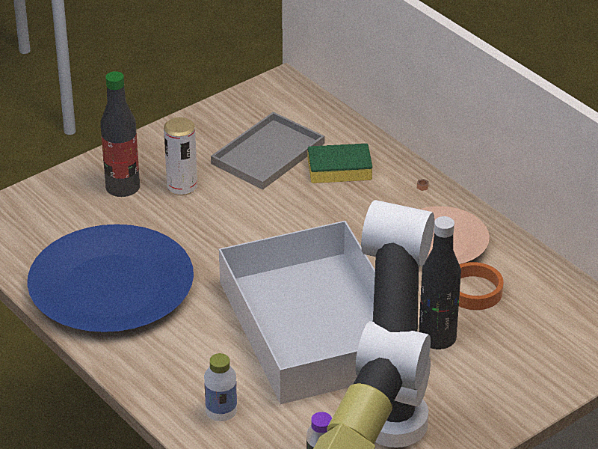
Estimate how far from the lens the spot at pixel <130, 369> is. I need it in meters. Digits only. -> 2.94
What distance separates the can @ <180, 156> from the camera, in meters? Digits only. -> 3.23
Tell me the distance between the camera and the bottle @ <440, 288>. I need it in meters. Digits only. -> 2.90
